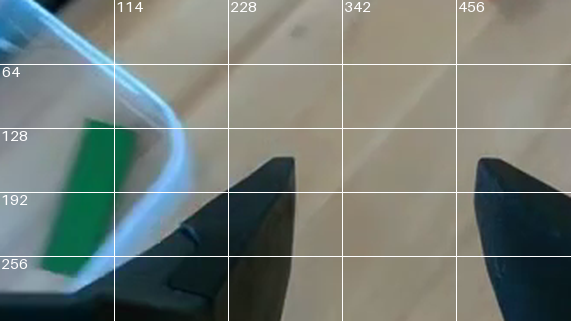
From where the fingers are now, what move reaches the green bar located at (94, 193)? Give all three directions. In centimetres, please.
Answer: left 13.7 cm, then down 9.0 cm, then forward 15.0 cm
